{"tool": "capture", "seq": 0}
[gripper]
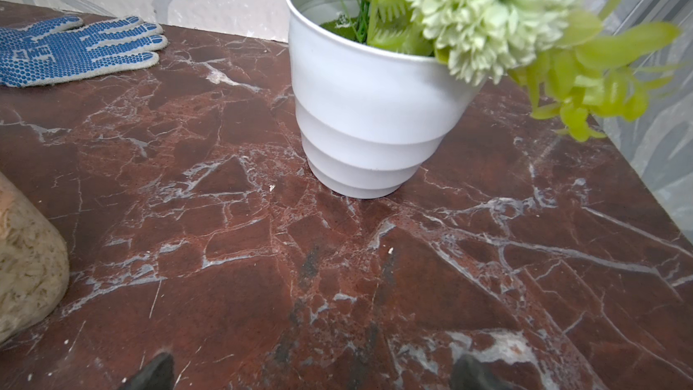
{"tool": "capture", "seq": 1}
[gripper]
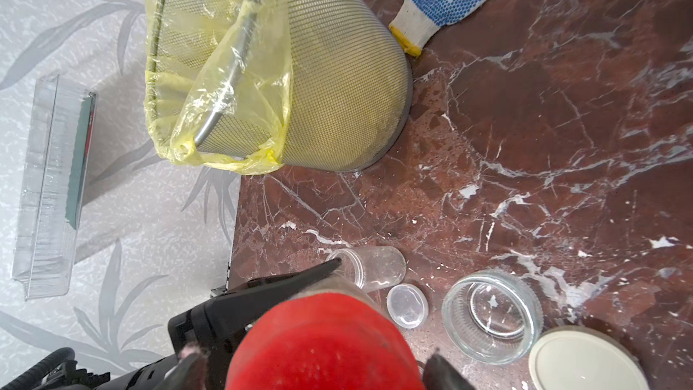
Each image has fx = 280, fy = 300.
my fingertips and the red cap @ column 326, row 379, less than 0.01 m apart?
Nope.

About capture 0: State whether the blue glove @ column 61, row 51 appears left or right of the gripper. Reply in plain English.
The blue glove @ column 61, row 51 is positioned to the gripper's left.

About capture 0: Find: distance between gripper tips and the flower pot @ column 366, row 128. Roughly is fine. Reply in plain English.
The flower pot @ column 366, row 128 lies roughly 0.12 m from the fingertips.

